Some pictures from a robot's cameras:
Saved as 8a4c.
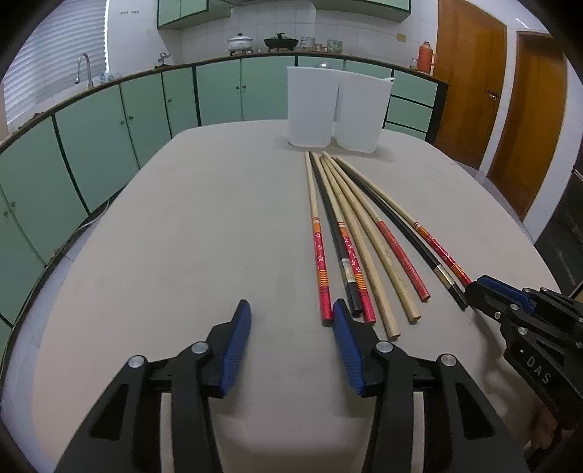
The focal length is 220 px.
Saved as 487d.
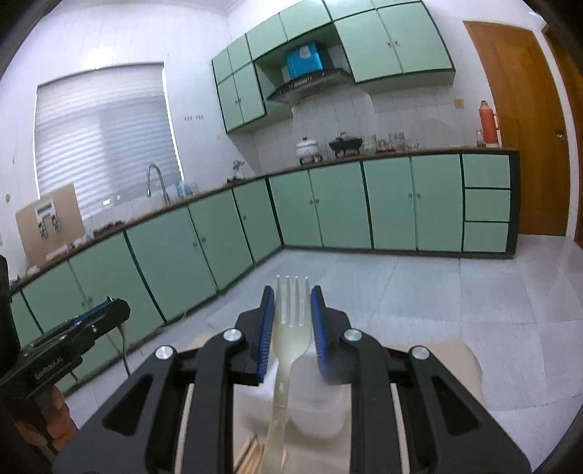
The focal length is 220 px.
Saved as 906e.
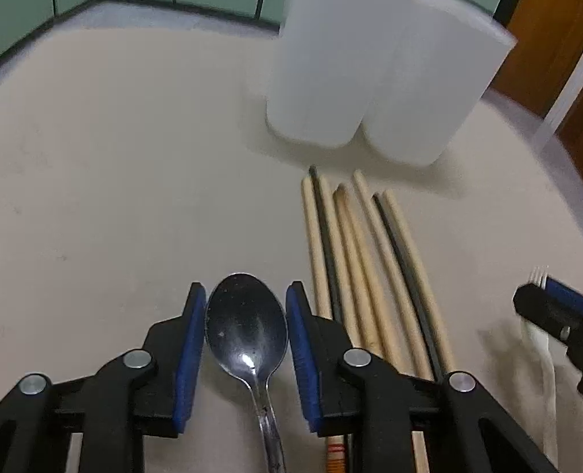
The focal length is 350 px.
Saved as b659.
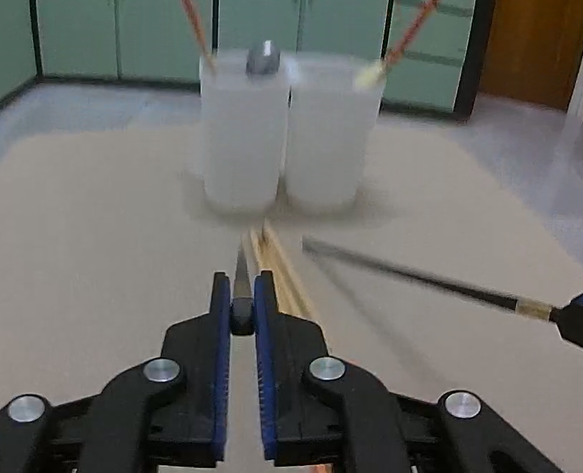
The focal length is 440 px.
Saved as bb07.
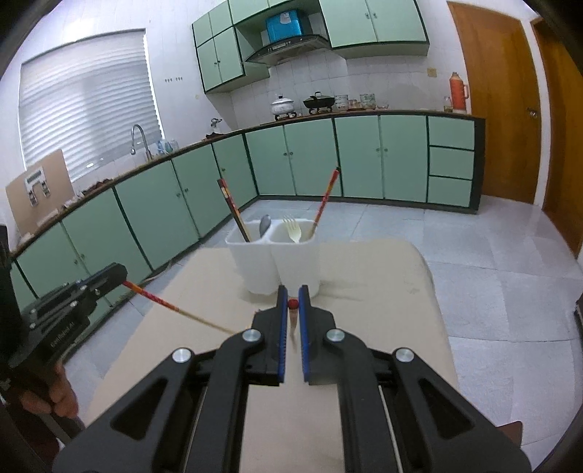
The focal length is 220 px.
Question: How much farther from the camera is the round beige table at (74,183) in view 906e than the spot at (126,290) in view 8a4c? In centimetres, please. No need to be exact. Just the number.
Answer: 4

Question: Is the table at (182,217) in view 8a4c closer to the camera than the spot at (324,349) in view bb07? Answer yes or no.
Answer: no

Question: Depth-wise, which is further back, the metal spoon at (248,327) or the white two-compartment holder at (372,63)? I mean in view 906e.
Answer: white two-compartment holder

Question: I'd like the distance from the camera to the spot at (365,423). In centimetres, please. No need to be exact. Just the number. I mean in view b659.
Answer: 7

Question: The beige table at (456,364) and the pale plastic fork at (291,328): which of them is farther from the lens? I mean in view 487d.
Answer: beige table

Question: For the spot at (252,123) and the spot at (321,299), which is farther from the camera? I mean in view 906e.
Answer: spot at (252,123)

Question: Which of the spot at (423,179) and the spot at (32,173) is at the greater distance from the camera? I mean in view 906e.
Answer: spot at (423,179)

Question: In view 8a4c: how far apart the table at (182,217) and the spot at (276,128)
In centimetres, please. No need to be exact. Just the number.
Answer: 28

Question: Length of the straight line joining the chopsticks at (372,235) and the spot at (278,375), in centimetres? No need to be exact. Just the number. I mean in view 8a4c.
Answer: 12

